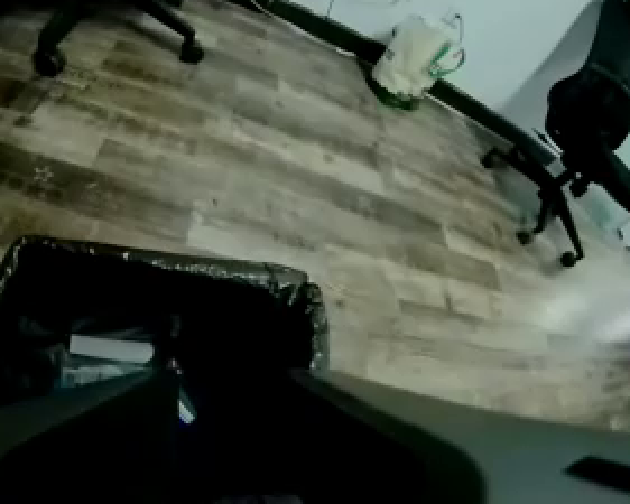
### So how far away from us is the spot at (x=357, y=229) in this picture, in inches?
33.0 in or so.

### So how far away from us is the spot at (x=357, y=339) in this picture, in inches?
27.3 in or so.

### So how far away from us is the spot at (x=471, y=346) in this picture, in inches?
34.5 in or so.

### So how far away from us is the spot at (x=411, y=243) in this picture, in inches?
36.5 in or so.

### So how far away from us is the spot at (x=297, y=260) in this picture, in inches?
27.6 in or so.

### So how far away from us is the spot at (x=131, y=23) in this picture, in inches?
30.2 in or so.

